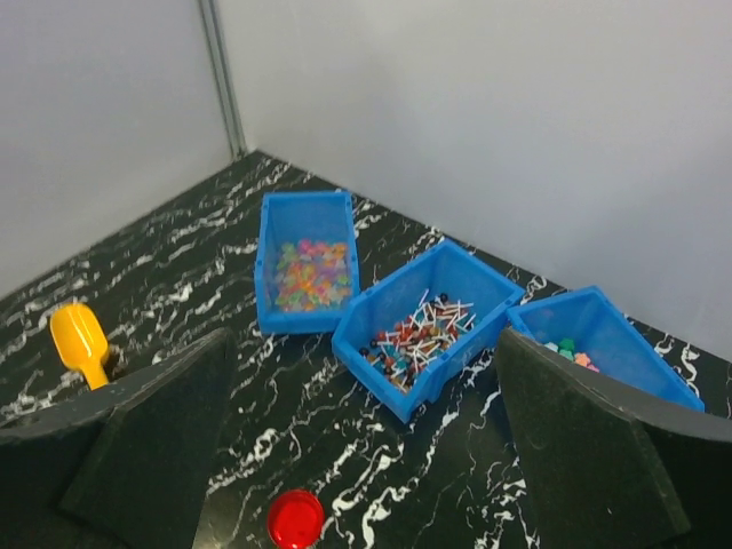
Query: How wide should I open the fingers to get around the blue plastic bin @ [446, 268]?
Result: Approx. 16.9 cm.
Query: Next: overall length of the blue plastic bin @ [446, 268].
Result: Approx. 25.3 cm.
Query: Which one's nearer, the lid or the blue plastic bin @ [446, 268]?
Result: The lid.
